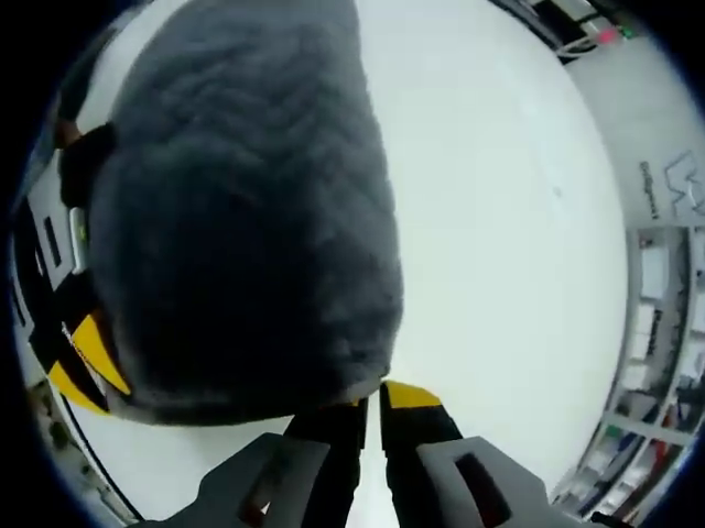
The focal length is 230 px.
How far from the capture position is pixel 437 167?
129 millimetres

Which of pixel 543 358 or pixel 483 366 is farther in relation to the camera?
pixel 543 358

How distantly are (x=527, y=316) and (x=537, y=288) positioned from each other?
2.7 cm

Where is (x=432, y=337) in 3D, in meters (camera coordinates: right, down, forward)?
(0.037, 0.036, 0.130)

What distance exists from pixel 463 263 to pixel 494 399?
0.395 feet

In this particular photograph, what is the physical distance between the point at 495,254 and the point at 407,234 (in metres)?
0.07

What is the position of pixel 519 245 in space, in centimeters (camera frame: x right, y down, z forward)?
(11.8, -2.3, 15.4)

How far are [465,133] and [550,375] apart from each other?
259 mm

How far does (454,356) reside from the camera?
13.6 centimetres

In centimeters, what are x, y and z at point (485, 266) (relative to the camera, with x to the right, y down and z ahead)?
(7.8, -0.5, 14.2)

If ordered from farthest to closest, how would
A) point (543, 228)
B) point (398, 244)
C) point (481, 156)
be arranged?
point (543, 228), point (481, 156), point (398, 244)

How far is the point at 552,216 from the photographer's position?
17.5 centimetres

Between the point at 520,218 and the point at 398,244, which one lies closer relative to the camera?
the point at 398,244

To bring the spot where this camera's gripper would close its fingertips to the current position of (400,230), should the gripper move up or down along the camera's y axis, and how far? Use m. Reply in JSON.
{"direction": "up", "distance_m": 0.079}

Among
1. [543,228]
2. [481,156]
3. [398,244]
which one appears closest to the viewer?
[398,244]

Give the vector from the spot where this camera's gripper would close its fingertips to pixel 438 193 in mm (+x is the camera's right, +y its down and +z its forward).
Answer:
(31, -104, 2)

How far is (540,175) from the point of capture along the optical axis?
0.17m

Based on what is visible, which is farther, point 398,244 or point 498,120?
point 498,120

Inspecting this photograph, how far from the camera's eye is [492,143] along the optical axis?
146 mm

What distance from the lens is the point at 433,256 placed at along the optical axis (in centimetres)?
12.9

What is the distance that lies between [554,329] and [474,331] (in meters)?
0.13

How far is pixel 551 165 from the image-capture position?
18.0 centimetres

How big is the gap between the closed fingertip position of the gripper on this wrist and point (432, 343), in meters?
0.03

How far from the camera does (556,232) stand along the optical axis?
0.18 meters

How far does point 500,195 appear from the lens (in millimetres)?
147
